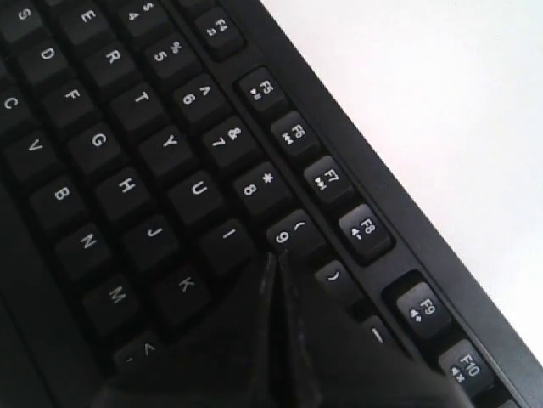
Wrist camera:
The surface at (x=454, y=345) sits 12.3cm from the camera.
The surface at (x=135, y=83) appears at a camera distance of 14.9cm.
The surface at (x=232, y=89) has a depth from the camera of 14.8cm.
